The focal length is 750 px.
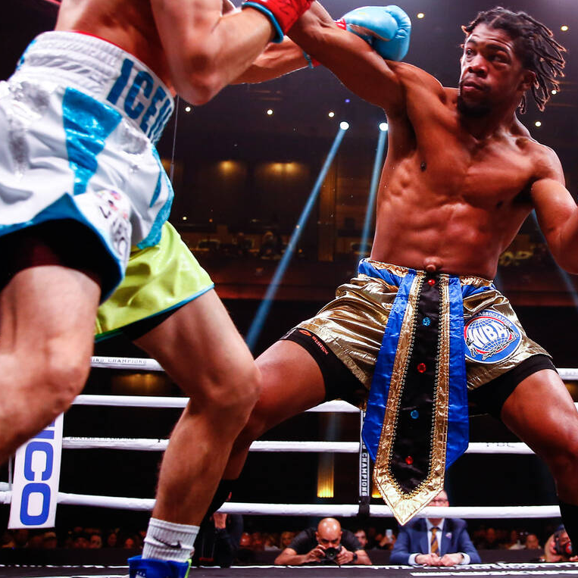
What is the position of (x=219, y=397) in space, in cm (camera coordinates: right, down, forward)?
(-13, 20, 136)

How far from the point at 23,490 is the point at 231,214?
11078 millimetres

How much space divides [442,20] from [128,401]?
905cm

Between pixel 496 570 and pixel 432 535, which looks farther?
pixel 432 535

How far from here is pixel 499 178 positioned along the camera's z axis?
1.99 m

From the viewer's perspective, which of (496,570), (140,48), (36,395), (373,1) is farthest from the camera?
(373,1)

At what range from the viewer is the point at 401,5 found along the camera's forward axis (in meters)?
9.85

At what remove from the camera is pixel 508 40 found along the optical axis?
2045mm

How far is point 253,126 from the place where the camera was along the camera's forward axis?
13677mm

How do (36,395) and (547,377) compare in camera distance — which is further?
(547,377)

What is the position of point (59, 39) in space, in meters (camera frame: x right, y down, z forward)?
(-0.36, -0.39, 1.14)

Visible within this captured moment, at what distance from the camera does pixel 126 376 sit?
39.8ft

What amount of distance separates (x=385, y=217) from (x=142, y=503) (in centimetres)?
197

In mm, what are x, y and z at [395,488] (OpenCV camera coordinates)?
(259, 489, 1863)

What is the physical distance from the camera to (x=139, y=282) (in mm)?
1288

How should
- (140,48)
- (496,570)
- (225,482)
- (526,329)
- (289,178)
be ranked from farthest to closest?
(289,178), (526,329), (496,570), (225,482), (140,48)

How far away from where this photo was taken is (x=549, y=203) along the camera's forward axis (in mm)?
1914

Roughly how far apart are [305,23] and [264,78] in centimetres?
22

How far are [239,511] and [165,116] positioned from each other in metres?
2.54

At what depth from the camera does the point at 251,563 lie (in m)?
3.94

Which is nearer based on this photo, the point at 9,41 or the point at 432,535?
the point at 432,535

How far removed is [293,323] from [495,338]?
9611 millimetres

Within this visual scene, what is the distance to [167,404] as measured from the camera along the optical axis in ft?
11.6
